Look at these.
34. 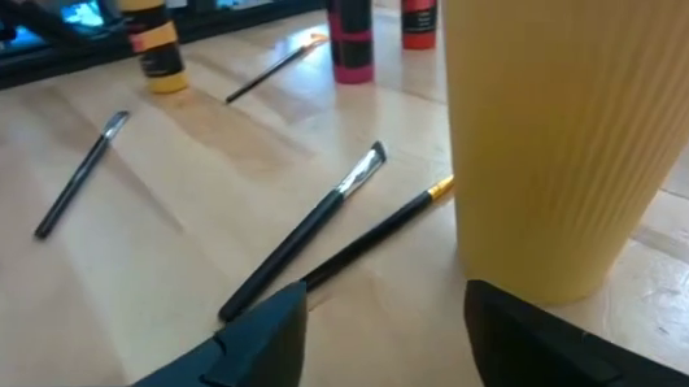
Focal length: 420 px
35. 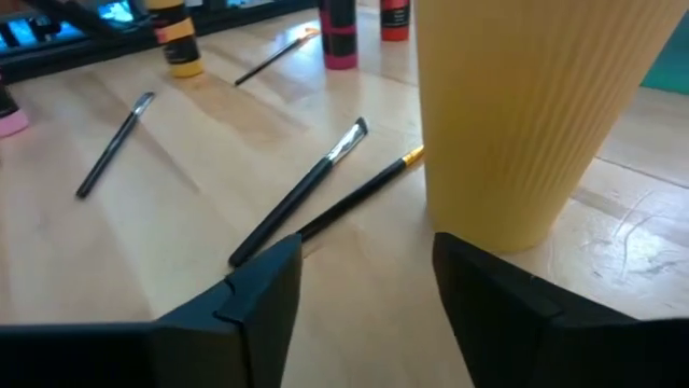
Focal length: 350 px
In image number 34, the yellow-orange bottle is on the left.
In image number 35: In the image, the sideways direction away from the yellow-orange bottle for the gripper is right.
